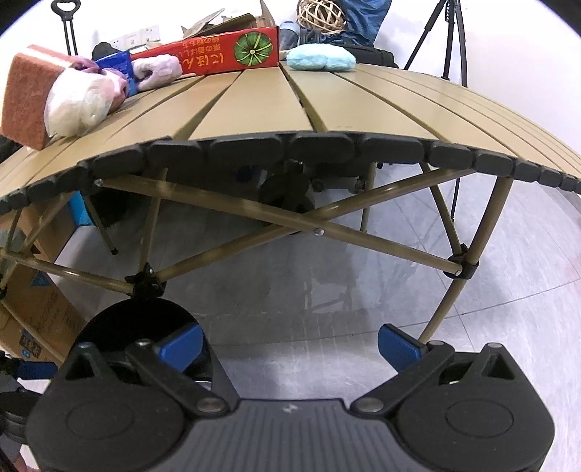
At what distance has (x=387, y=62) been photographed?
627 millimetres

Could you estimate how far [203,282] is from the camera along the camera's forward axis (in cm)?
69.4

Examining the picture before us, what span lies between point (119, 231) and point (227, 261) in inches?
19.83

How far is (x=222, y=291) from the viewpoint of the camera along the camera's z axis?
67.2cm

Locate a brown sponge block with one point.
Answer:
[27, 94]

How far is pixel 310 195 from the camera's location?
0.735m

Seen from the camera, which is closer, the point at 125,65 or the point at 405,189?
the point at 405,189

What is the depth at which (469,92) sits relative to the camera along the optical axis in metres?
0.333

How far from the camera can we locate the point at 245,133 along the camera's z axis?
0.100 metres

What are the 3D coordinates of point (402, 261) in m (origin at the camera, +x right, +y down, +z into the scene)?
(0.319, -0.001, 0.730)

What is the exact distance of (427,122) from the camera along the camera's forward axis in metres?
0.123

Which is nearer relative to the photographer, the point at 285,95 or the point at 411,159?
the point at 411,159

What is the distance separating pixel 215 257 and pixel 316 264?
1.577 ft

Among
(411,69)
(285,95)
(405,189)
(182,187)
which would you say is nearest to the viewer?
(285,95)

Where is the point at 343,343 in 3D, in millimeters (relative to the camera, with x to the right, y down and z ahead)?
(113, 178, 564)

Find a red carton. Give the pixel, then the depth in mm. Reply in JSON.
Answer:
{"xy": [218, 60], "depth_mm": 322}

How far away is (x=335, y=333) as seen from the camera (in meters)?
0.583

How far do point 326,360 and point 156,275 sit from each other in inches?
15.43

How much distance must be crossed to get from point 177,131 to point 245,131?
0.113 ft
